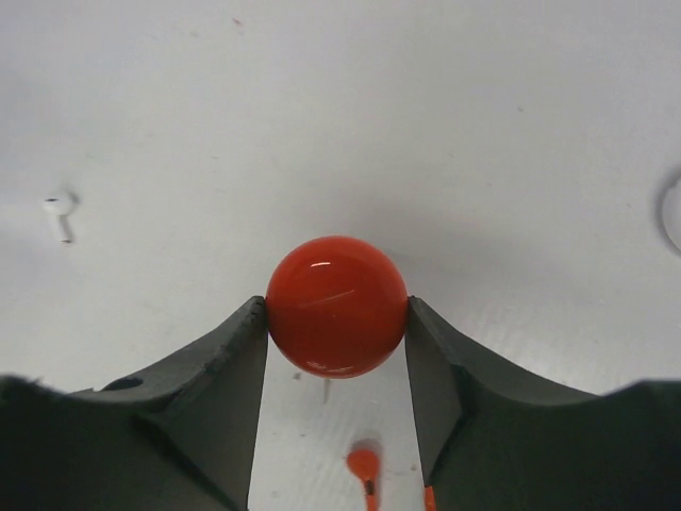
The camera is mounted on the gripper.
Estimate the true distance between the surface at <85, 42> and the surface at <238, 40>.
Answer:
4 inches
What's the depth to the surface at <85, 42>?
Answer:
10 inches
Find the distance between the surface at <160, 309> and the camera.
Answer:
9 inches
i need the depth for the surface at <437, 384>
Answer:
4 inches
